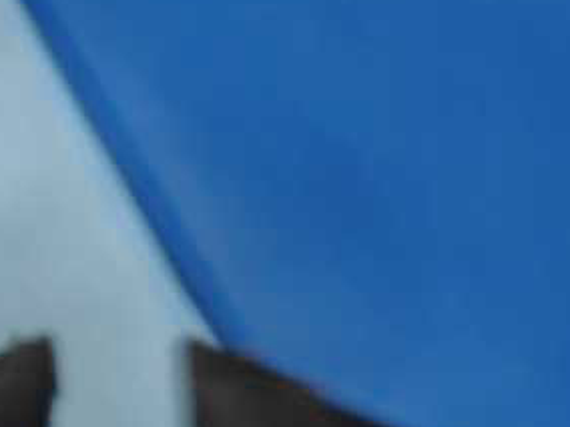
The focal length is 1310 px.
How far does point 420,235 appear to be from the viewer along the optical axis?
1.045 feet

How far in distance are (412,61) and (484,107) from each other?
22mm

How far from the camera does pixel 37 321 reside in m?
0.304

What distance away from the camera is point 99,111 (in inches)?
13.10

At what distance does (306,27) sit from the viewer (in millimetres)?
345

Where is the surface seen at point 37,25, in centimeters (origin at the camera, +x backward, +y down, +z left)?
(-34.4, -5.0, 6.5)

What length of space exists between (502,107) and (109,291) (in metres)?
0.109

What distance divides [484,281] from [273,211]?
5.3 cm

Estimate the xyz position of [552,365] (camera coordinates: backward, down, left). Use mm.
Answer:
(-305, 35, -61)

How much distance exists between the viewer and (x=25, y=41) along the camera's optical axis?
0.339 m

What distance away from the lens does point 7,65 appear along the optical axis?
0.335 metres

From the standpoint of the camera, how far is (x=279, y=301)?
1.018 feet

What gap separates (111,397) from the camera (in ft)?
0.972

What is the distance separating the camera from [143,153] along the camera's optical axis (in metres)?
0.328

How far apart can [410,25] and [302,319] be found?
0.087 metres

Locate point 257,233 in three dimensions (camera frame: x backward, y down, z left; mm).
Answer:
(-318, 5, 7)

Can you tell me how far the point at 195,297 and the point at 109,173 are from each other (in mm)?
40

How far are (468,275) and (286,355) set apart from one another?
0.156 ft
